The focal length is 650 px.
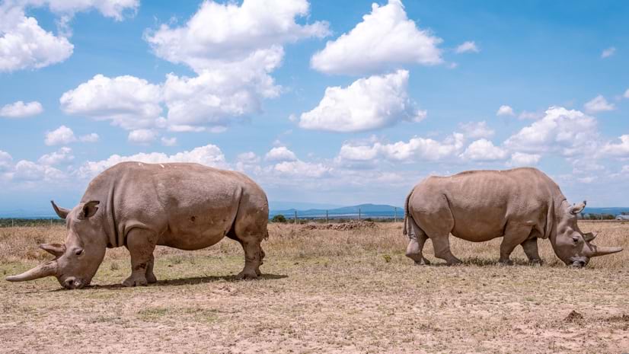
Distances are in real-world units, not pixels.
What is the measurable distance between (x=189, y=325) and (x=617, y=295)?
6.59 m

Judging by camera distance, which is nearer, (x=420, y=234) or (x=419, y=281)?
(x=419, y=281)

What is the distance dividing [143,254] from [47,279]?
10.0ft

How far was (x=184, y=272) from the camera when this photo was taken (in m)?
14.8

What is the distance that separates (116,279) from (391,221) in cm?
3898

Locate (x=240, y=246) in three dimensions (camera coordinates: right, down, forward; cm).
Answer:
(-243, 227, 2139)

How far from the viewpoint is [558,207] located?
14648 millimetres

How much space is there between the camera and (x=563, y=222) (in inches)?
570

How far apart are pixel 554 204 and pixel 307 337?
9.22 m

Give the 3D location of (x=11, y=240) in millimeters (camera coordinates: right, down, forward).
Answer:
(-9700, 2025, 20953)

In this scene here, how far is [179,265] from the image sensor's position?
1645 cm

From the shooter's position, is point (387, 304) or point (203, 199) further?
point (203, 199)

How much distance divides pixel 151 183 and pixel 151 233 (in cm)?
92

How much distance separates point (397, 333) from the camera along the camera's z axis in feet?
24.8

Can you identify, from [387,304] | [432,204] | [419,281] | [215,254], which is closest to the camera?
[387,304]

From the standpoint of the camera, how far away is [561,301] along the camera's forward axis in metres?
9.57

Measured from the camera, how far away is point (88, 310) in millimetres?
9219

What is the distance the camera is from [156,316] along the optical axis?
28.6 feet

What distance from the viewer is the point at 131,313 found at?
8992mm

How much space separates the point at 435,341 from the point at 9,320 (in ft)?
18.2

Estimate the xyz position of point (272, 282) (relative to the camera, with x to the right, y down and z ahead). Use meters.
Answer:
(-0.78, 1.94, 11.99)

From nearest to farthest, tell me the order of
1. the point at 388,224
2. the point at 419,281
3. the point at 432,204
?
the point at 419,281, the point at 432,204, the point at 388,224
